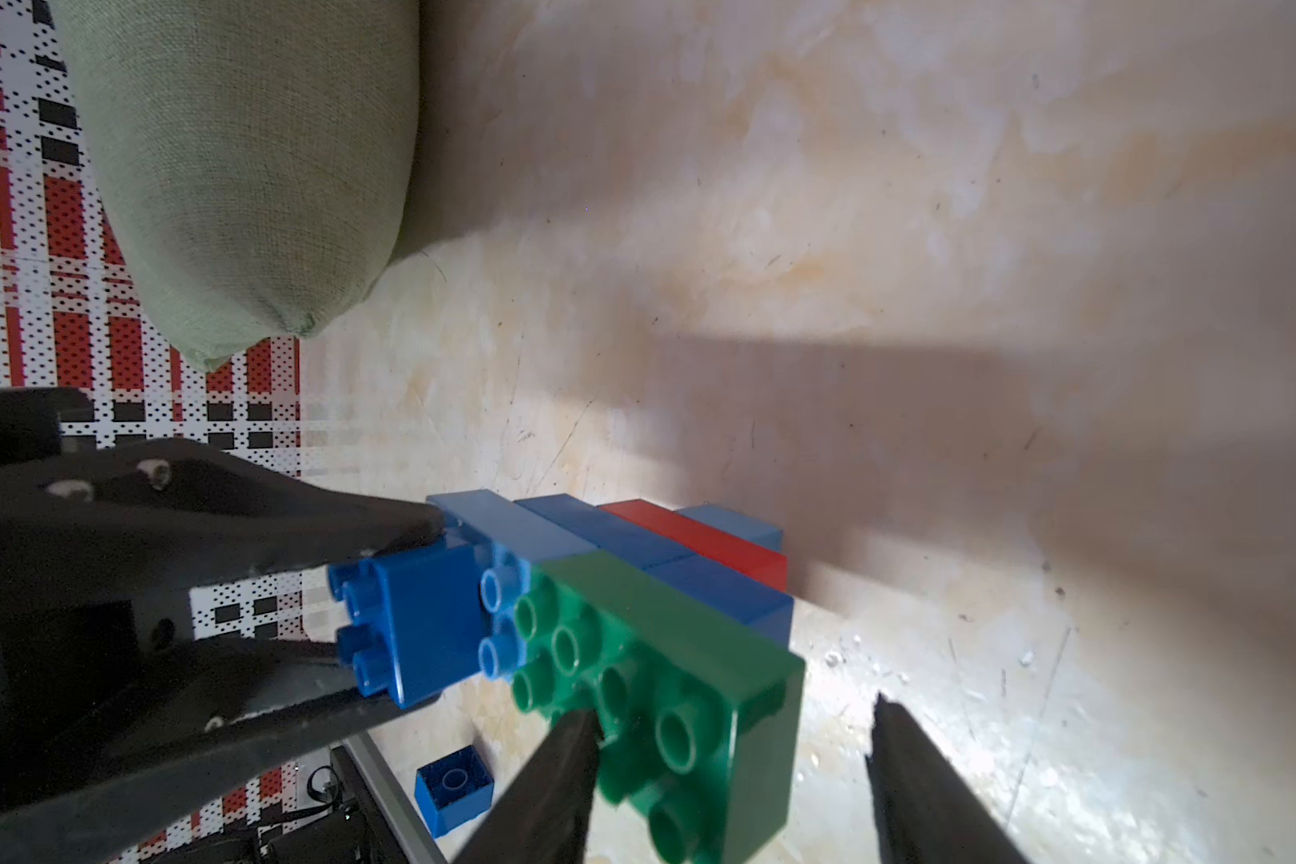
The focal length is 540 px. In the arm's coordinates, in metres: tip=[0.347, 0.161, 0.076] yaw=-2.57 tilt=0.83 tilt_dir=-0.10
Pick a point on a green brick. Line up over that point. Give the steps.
Green brick: at (693, 686)
Spot straight below the gripper: (731, 750)
Gap right in the image ~ 0.006 m (as if seen from straight overhead; perspective puts the point's pixel left of the landing spot)
Gap up in the image ~ 0.016 m
Image right, in the arm's axes = (cos(yaw), sin(yaw)) = (cos(-2.57), sin(-2.57)) = (-0.841, -0.541)
Image up, in the arm's axes = (-sin(yaw), cos(yaw)) = (0.541, -0.841)
Move = gap right * image right + gap up * image up = 0.006 * (-0.841, -0.541) + 0.016 * (0.541, -0.841) = (0.004, -0.017) m
New position = tip + move = (0.347, 0.161) + (0.004, -0.017) = (0.351, 0.144) m
Distance to move = sqrt(0.004**2 + (-0.017)**2) = 0.017 m
Lined up before the move (within 0.02 m)? 0.017 < 0.02, so yes
